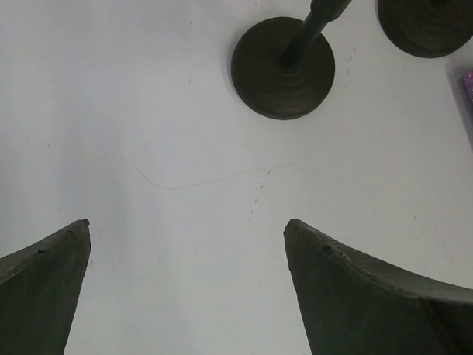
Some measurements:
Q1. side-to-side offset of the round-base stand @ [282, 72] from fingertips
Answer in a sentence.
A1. The TCP must translate sideways to align with the round-base stand @ [282, 72], by 9.8 cm right.

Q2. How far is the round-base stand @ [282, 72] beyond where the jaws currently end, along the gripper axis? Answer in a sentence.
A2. Projected onto the approach axis, the distance from the fingertips to the round-base stand @ [282, 72] comes to 23.1 cm.

